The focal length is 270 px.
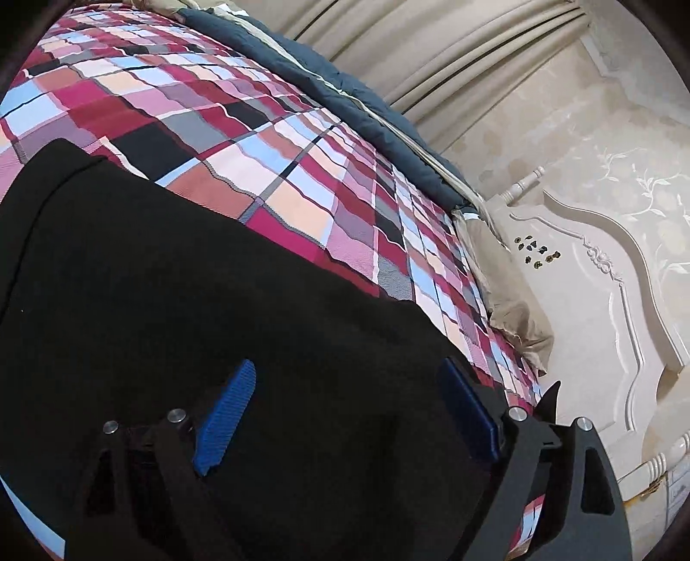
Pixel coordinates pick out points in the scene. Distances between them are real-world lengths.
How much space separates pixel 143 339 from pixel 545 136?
74.97 inches

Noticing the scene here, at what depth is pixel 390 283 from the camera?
288mm

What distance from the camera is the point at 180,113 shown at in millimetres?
181

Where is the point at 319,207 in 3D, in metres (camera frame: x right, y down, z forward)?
(-0.028, -0.087, 0.270)

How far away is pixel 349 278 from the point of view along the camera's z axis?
23.4 cm

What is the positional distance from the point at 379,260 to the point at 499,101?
5.340ft

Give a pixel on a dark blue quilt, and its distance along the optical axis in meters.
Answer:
[343, 102], 0.627 meters

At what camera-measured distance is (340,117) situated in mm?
647

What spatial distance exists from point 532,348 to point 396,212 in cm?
56.0

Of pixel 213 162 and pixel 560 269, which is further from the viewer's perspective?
pixel 560 269

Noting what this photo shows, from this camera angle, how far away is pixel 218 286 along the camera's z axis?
0.127 meters

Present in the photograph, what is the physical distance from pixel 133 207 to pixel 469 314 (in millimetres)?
510

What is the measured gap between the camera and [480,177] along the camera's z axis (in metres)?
1.380

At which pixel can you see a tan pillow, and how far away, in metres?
[513, 311], 0.532 metres

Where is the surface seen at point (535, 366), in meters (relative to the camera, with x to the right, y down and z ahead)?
(0.574, 0.233, 0.622)

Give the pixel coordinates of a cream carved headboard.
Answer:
(604, 302)

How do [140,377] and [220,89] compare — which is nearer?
[140,377]

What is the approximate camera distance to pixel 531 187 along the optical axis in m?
1.179

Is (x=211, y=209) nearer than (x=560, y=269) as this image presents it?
Yes

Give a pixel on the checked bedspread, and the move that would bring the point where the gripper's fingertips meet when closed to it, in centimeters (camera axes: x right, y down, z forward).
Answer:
[268,143], offset (-9.3, -21.0, 14.2)

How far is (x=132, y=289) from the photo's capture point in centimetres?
9.2
